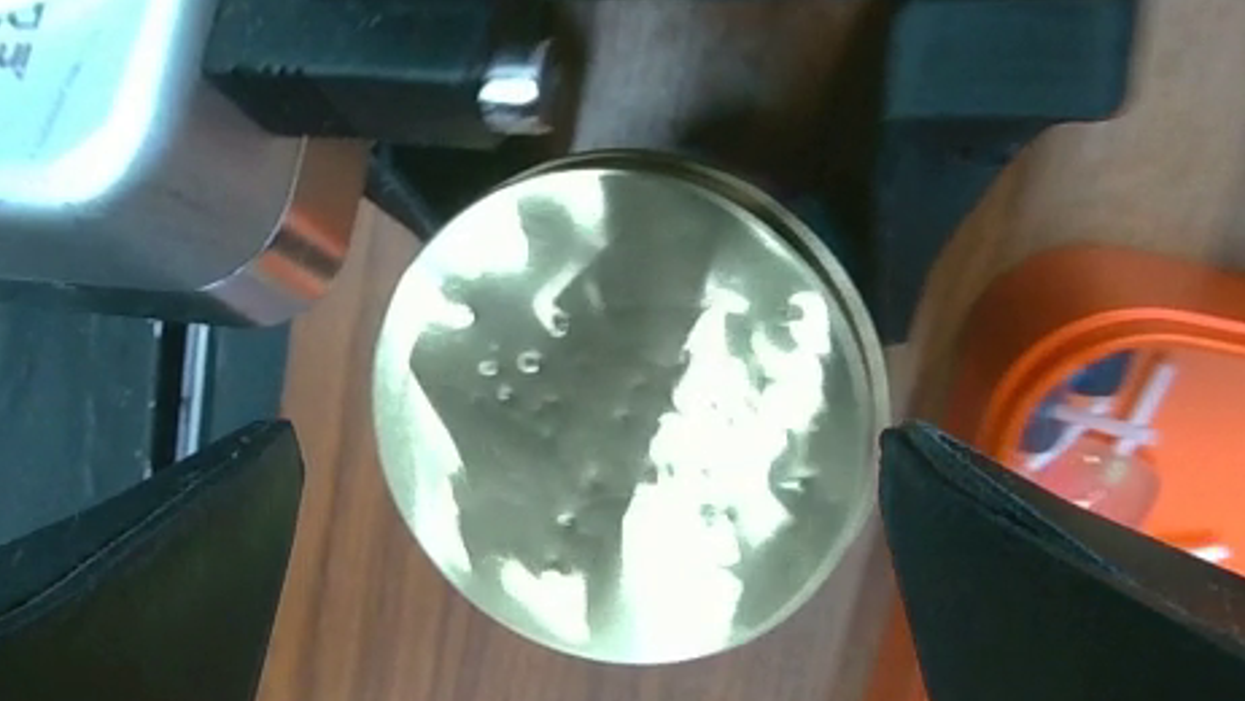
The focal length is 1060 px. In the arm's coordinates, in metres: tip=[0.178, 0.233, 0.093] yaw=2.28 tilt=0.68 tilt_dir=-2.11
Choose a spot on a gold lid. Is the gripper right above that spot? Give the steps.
Gold lid: at (634, 400)
Where the gripper would land: (614, 403)
Gap right in the picture ≈ 0.003 m
Gap up in the picture ≈ 0.001 m
Picture right, in the arm's axes = (cos(yaw), sin(yaw)) = (cos(2.28), sin(2.28)) = (-0.651, 0.759)
Picture up, in the arm's axes = (-sin(yaw), cos(yaw)) = (-0.759, -0.651)
Move = gap right × picture right + gap up × picture up = 0.003 × (-0.651, 0.759) + 0.001 × (-0.759, -0.651) = (-0.003, 0.002) m
Goal = tip + move = (0.178, 0.233) + (-0.003, 0.002) = (0.175, 0.235) m
Length of the move = √((-0.003)² + 0.002²) = 0.004 m
Lined up (within 0.02 m)? 0.004 < 0.02, so yes
